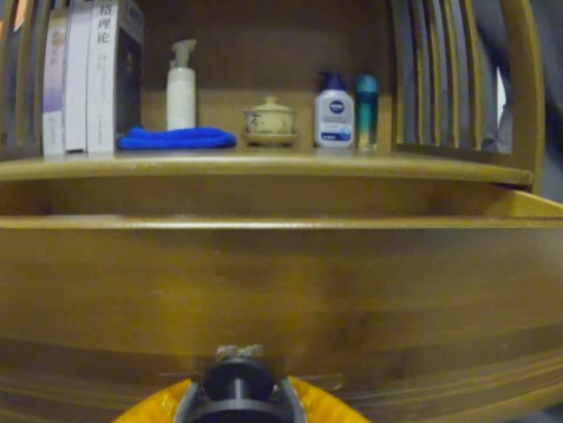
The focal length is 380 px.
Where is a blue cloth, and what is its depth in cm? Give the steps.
Location: (179, 140)
Edge pixels: (123, 138), (234, 138)
Apparent size = 234 - 123 = 111 px
True size ≈ 14.1 cm
Depth = focal length · true size / apparent size = 380 · 14.1 / 111 = 48.3 cm
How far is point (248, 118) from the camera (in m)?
0.533
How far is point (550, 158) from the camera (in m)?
0.639
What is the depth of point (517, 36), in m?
0.238
